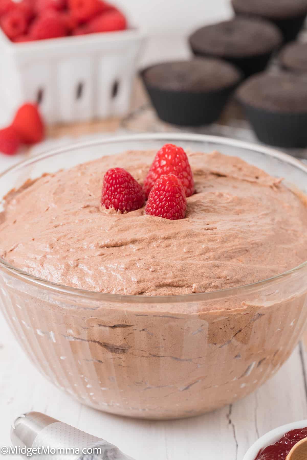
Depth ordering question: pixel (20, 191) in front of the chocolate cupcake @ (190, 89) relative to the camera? yes
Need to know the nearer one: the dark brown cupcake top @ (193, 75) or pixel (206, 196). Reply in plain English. Closer: pixel (206, 196)
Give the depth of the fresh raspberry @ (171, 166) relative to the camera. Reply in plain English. Close to 41 centimetres.
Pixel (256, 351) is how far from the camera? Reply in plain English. Its depth is about 39 centimetres.
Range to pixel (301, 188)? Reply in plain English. Maybe 43 centimetres.
